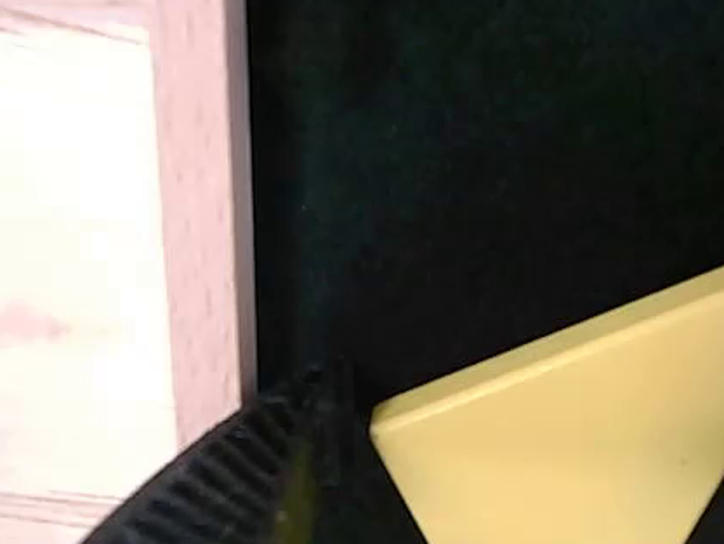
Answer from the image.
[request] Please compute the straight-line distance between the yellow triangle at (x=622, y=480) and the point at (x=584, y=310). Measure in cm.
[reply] 2.6
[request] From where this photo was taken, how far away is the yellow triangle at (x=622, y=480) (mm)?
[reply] 113
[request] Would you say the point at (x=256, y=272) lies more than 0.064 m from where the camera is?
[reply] yep
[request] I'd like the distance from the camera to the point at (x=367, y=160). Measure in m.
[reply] 0.106
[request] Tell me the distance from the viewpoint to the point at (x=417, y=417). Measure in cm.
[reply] 11.4
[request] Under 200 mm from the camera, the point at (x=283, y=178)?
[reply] yep
